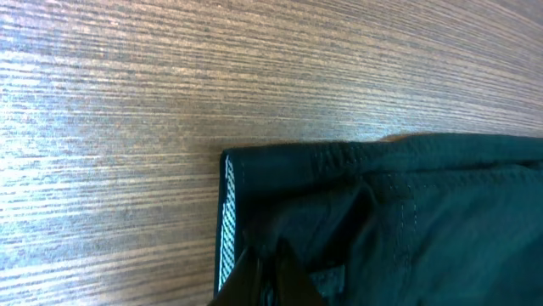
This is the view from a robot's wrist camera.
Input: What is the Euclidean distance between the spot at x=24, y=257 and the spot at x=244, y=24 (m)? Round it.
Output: 0.11 meters.
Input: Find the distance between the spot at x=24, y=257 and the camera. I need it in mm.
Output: 88 millimeters.
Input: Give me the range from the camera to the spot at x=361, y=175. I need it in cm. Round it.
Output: 14 centimeters.
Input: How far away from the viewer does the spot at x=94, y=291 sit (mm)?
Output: 95 millimeters.
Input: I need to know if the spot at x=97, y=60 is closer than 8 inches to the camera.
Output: Yes.
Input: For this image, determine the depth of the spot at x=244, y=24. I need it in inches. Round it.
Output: 5 inches.
